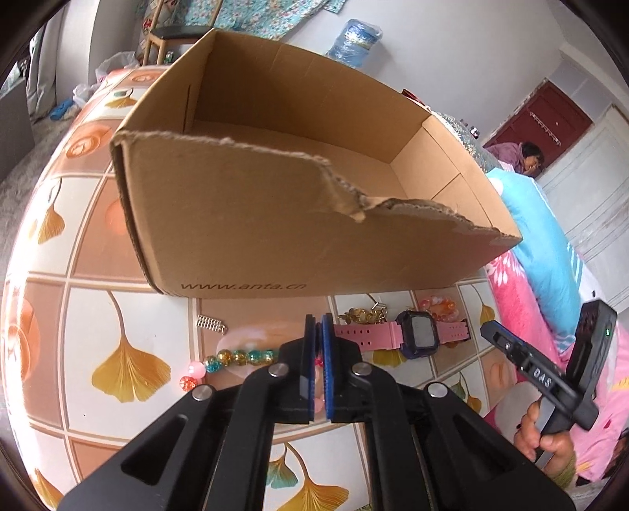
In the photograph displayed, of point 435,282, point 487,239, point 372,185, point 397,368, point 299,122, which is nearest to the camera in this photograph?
point 487,239

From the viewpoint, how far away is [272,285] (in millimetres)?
150

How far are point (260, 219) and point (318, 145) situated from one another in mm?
257

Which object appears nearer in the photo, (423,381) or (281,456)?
(281,456)

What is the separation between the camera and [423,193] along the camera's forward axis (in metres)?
0.313

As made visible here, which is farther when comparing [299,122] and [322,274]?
[299,122]

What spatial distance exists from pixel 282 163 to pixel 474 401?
0.314 m

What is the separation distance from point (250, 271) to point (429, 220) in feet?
0.312

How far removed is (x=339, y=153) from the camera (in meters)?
0.311

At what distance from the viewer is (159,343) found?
0.398 ft

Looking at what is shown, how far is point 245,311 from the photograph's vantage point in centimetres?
15.8

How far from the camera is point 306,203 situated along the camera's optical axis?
0.272ft

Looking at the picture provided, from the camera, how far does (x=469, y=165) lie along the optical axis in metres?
0.240

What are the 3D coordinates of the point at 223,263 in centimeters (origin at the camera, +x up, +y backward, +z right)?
(0.1, -11.2, -4.4)

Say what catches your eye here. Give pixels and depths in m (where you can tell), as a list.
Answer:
- orange bead bracelet (438, 306)
- small metal spring clip (211, 324): 0.143 m
- multicoloured bead bracelet (235, 357)
- torn-edged cardboard box (274, 219): 0.088 m
- gold chain (365, 314)

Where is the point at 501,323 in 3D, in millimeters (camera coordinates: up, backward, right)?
(-96, -301, 306)

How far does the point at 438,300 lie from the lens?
0.810 ft

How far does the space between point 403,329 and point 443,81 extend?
8.534 feet
